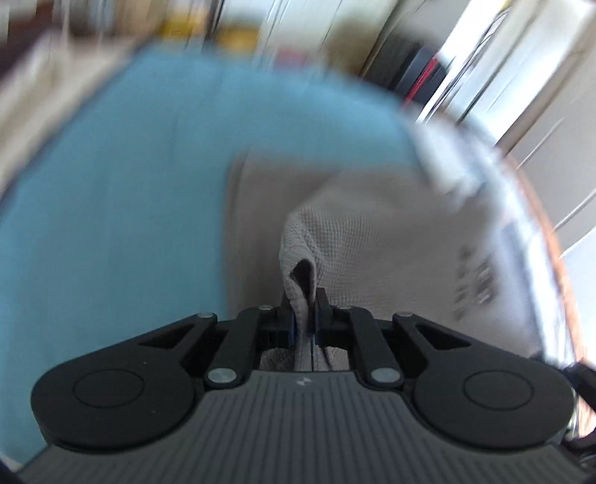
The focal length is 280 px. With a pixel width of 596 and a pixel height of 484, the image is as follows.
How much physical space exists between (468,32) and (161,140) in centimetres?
144.3

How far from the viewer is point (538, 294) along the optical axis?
0.31m

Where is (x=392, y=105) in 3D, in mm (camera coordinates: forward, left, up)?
(481, -174, 247)

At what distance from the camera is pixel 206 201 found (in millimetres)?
220

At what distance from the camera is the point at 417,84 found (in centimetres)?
101.8

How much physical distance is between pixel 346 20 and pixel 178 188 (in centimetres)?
183.7

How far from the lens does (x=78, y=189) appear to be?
0.606ft

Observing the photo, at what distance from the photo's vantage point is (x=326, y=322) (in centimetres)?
9.9

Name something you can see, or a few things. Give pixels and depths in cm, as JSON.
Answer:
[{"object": "grey garment", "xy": [301, 275], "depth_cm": 14.5}]

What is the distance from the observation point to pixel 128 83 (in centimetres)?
28.8

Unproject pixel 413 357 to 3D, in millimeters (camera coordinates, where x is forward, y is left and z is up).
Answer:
(71, -32, -36)

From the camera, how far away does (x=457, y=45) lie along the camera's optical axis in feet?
3.19

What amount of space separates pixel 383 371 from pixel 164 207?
0.660 ft

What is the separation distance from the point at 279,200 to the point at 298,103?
199mm

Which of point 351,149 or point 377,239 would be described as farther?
point 351,149

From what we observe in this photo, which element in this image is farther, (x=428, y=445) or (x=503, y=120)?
(x=503, y=120)

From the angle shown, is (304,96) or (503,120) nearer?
(304,96)

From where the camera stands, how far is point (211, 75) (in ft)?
1.13
